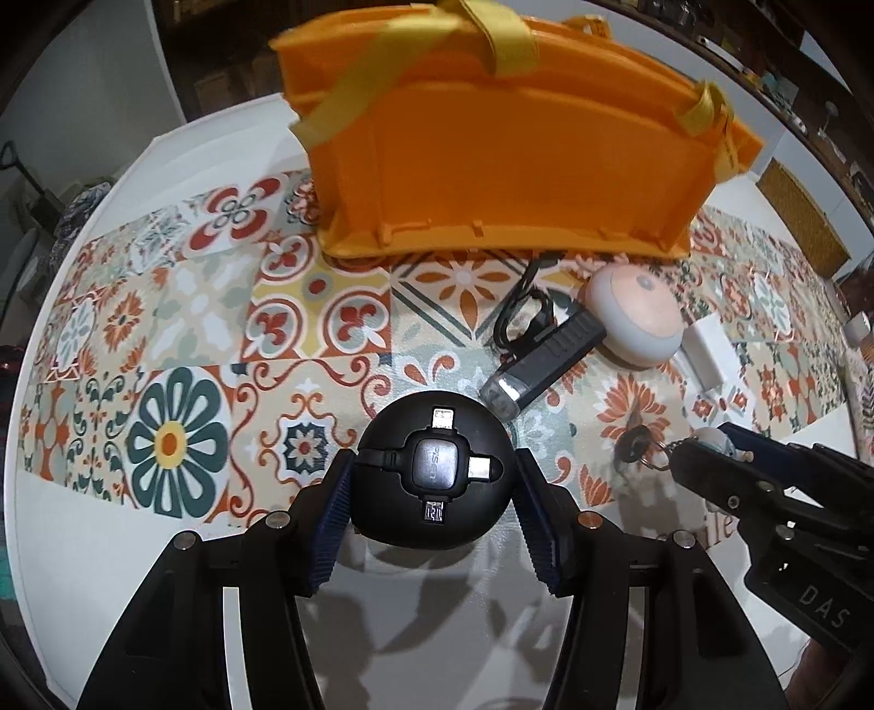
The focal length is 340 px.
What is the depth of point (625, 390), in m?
0.18
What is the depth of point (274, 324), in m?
0.18
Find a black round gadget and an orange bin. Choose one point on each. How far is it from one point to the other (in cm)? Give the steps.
Black round gadget: pixel (435, 467), depth ≈ 10.2 cm
Orange bin: pixel (578, 154), depth ≈ 14.3 cm
Gap in the image plane ≈ 16.8 cm
Depth gap = 14.3 - 10.2 = 4.1 cm
Straight-line distance = √(gap in the image plane² + depth gap²) = √(16.8² + 4.1²) = 17.3 cm
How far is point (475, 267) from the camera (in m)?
0.21
